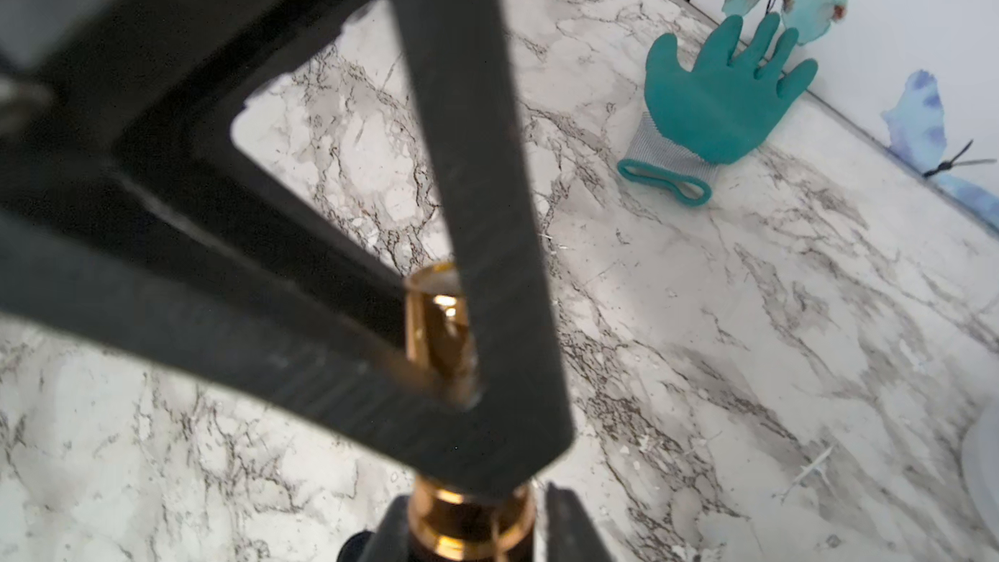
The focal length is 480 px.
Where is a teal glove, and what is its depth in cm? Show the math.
Position in the image: (719, 105)
Endpoints: (649, 52), (759, 143)
Size in the image = sqrt((759 - 649)**2 + (143 - 52)**2) = 143 px
Actual size ~ 11.5 cm
Distance from the camera = focal length * actual size / size in the image = 480 * 11.5 / 143 = 38.6 cm
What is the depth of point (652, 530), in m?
0.242
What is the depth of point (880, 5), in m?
0.380
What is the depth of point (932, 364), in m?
0.290
